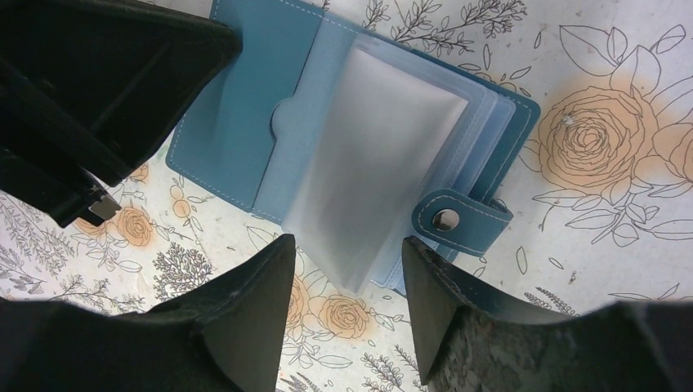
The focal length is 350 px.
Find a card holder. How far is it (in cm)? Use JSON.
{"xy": [256, 124], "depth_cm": 17.9}
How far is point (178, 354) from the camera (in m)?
0.051
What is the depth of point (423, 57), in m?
0.149
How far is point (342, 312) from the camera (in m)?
0.191
